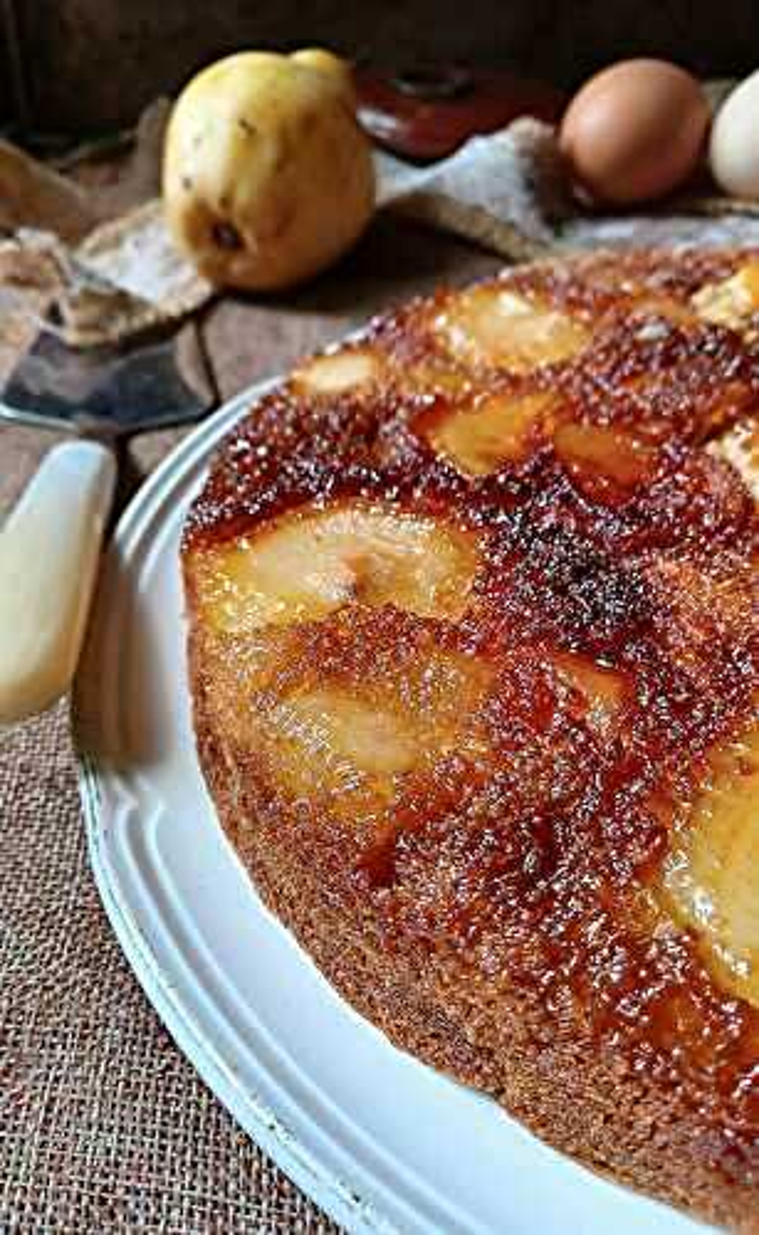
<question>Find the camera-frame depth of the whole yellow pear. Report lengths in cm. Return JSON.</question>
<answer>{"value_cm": 73.9}</answer>
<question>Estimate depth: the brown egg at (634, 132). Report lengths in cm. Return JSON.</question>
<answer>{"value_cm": 77.7}</answer>
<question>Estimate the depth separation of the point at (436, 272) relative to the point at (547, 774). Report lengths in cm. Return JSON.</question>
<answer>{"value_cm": 26.1}</answer>
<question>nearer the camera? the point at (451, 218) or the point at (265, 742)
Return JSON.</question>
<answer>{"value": "point at (265, 742)"}</answer>
